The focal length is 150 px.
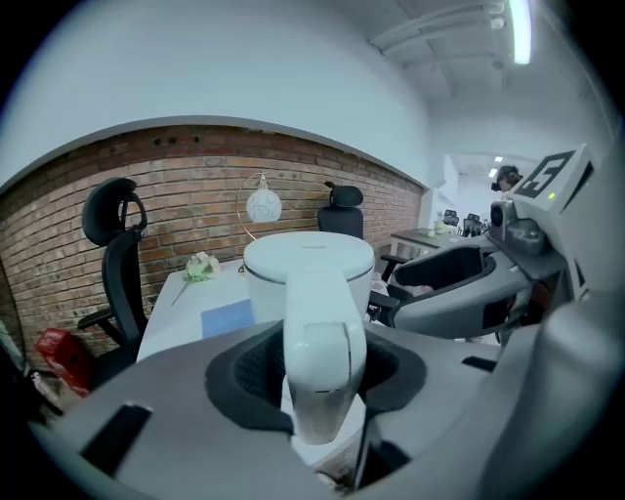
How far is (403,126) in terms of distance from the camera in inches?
46.68

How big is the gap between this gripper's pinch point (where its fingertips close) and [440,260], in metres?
0.138

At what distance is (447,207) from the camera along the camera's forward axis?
352.5cm

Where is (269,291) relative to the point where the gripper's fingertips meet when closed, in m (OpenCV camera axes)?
(-0.042, -0.020, 0.000)

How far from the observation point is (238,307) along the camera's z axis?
403 millimetres

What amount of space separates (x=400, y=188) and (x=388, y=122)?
0.861 m

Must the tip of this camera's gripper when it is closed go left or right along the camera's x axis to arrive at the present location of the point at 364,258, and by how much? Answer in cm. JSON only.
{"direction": "right", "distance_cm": 3.7}

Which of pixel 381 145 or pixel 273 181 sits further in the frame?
pixel 381 145

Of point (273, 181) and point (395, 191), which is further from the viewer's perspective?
point (395, 191)

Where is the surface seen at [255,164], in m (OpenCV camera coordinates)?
(-0.301, -0.445, 0.680)

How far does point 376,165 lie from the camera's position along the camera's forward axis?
1.248m

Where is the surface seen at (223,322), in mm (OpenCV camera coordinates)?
(-242, 199, 337)

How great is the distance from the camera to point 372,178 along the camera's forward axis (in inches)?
49.54

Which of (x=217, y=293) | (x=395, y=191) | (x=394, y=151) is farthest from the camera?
(x=395, y=191)

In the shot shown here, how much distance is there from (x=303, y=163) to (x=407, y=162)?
4.387 feet

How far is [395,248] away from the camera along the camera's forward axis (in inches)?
58.10

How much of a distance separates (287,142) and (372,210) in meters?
1.006

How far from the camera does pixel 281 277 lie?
0.106 m

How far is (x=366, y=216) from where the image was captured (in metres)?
1.340

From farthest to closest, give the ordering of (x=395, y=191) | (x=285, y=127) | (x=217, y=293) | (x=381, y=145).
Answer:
(x=395, y=191) → (x=381, y=145) → (x=285, y=127) → (x=217, y=293)

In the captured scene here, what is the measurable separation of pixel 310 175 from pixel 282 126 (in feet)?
1.147

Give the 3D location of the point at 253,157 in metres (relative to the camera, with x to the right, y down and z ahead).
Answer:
(-0.309, -0.477, 0.662)

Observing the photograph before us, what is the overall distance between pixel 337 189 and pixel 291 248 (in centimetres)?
78.2

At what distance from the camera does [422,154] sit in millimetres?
1608

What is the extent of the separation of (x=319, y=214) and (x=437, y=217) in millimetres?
3836

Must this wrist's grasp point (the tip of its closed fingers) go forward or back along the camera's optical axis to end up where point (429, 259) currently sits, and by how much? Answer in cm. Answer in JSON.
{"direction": "forward", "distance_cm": 2.9}

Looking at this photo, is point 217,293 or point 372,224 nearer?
point 217,293
